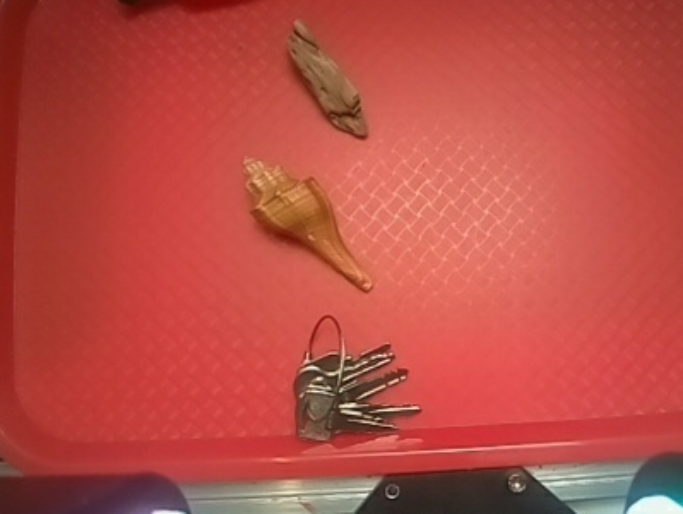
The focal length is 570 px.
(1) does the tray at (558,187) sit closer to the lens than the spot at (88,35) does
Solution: yes
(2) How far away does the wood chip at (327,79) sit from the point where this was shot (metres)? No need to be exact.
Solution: About 0.30 metres.
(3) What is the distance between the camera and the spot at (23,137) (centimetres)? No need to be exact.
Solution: I'd estimate 33 centimetres.
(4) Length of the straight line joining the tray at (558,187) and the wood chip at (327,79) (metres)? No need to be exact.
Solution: Approximately 0.13 metres.
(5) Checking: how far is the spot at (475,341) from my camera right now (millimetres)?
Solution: Its depth is about 281 millimetres.
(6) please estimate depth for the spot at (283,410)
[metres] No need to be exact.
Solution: The camera is 0.29 metres from the spot at (283,410).
